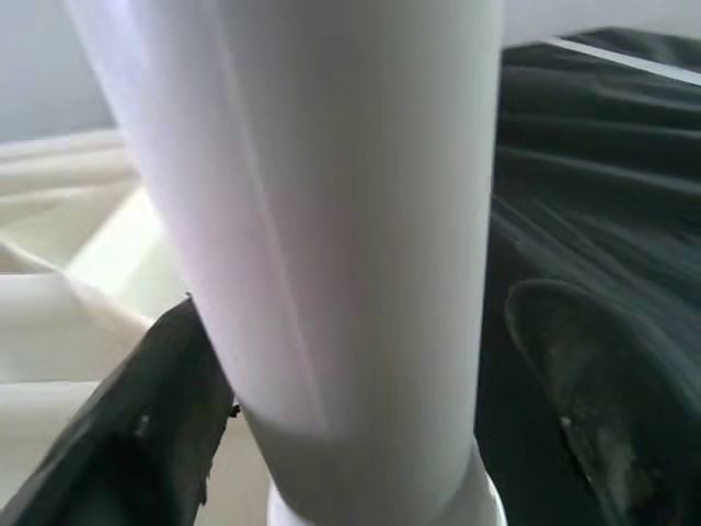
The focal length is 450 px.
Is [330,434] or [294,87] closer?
[294,87]

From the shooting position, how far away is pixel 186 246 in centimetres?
5.3

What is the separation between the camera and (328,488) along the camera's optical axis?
66 millimetres

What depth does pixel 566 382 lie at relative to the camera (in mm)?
73

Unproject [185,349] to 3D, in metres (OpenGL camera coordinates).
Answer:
(-0.026, -0.014, -0.069)

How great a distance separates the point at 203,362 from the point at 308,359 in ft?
0.081

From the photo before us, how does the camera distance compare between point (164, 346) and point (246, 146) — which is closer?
point (246, 146)

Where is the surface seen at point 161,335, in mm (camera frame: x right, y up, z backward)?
(-30, -12, -70)

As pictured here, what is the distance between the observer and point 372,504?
67mm

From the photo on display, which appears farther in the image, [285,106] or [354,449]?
[354,449]

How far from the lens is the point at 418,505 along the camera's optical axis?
0.069 m

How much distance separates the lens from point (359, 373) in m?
0.055

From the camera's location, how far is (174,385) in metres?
0.065

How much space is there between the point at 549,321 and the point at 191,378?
0.063 meters

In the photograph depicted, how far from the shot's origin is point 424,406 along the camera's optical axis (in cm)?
6.0

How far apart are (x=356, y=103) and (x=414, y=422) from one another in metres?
0.043

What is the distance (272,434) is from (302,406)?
0.43 inches

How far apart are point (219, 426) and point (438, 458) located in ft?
0.118

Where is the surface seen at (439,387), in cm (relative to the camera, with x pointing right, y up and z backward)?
(1.2, -1.8, -6.0)

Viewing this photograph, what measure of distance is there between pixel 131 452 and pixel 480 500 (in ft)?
0.184

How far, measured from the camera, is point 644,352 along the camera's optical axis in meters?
0.064
